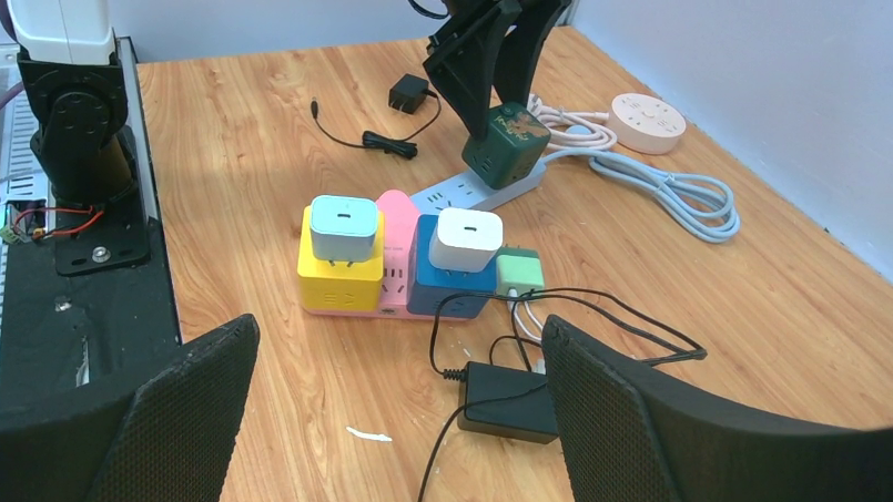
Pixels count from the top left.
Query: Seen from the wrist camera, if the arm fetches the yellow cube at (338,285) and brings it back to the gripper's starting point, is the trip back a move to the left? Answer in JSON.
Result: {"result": "no"}
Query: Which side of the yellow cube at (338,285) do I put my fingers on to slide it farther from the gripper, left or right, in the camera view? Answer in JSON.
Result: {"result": "right"}
